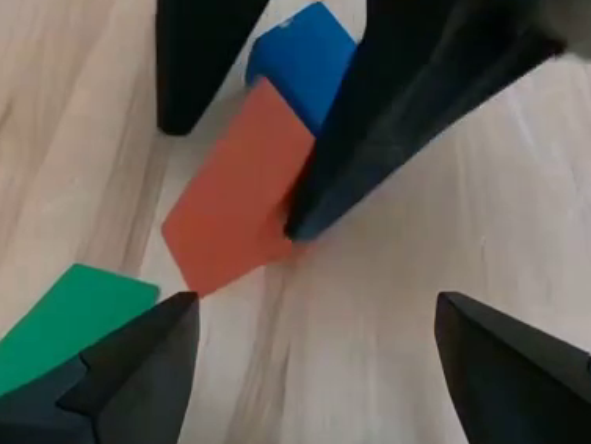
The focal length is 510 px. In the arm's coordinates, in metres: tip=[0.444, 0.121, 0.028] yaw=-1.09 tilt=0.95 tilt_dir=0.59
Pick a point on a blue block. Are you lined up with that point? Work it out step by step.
Blue block: at (303, 50)
Where the gripper would land, going straight down: (327, 354)
Offset right in the picture ~ -0.001 m
Offset up in the picture ~ 0.085 m
Picture right, in the arm's axes = (cos(yaw), sin(yaw)) = (cos(-1.09), sin(-1.09)) = (0.462, -0.887)
Picture up, in the arm's axes = (-sin(yaw), cos(yaw)) = (0.887, 0.462)
Move = offset right * picture right + offset up * picture up = -0.001 * (0.462, -0.887) + 0.085 * (0.887, 0.462) = (0.075, 0.040) m
Goal = tip + move = (0.444, 0.121) + (0.075, 0.040) = (0.519, 0.161) m
Distance to move = sqrt(0.075**2 + 0.040**2) = 0.085 m
Lined up (within 0.02 m)? 0.085 >= 0.02, so no
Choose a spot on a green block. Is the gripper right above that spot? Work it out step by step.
Green block: at (97, 298)
Where the gripper would land, going straight down: (327, 354)
Offset right in the picture ~ -0.064 m
Offset up in the picture ~ 0.016 m
Picture right, in the arm's axes = (cos(yaw), sin(yaw)) = (cos(-1.09), sin(-1.09)) = (0.462, -0.887)
Picture up, in the arm's axes = (-sin(yaw), cos(yaw)) = (0.887, 0.462)
Move = offset right * picture right + offset up * picture up = -0.064 * (0.462, -0.887) + 0.016 * (0.887, 0.462) = (-0.015, 0.064) m
Goal = tip + move = (0.444, 0.121) + (-0.015, 0.064) = (0.429, 0.185) m
Distance to move = sqrt((-0.015)**2 + 0.064**2) = 0.066 m
Lined up (within 0.02 m)? 0.066 >= 0.02, so no
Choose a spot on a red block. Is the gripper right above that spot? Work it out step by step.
Red block: at (223, 228)
Where the gripper would land, going straight down: (327, 354)
Offset right in the picture ~ -0.025 m
Offset up in the picture ~ 0.031 m
Picture right, in the arm's axes = (cos(yaw), sin(yaw)) = (cos(-1.09), sin(-1.09)) = (0.462, -0.887)
Picture up, in the arm's axes = (-sin(yaw), cos(yaw)) = (0.887, 0.462)
Move = offset right * picture right + offset up * picture up = -0.025 * (0.462, -0.887) + 0.031 * (0.887, 0.462) = (0.016, 0.036) m
Goal = tip + move = (0.444, 0.121) + (0.016, 0.036) = (0.460, 0.157) m
Distance to move = sqrt(0.016**2 + 0.036**2) = 0.039 m
Lined up (within 0.02 m)? 0.039 >= 0.02, so no
